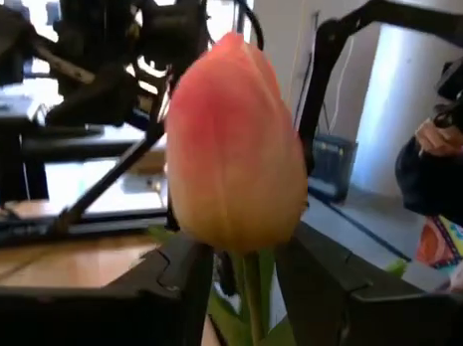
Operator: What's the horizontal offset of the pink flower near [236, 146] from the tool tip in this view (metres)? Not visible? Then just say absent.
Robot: 0.005 metres left
